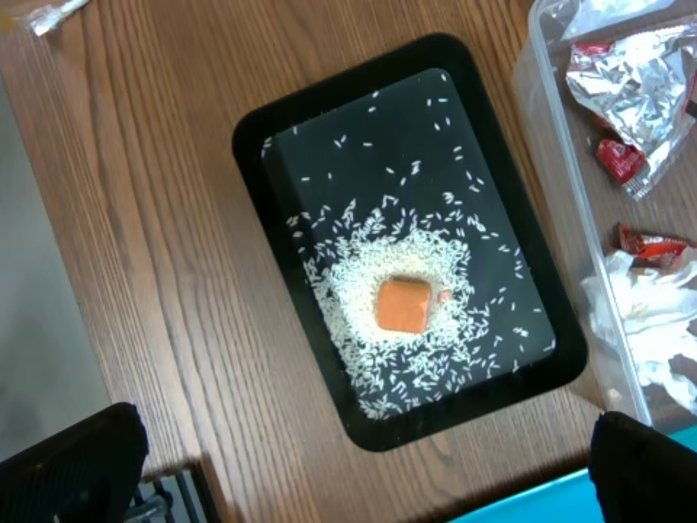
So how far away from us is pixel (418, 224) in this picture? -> Roughly 37.5 centimetres.
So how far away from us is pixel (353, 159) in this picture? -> Roughly 38.0 centimetres.
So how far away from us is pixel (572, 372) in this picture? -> Roughly 35.0 centimetres.
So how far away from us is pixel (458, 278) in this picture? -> Roughly 37.2 centimetres.
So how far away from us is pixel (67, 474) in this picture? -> Roughly 7.4 centimetres.
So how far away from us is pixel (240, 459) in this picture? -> Roughly 40.2 centimetres.
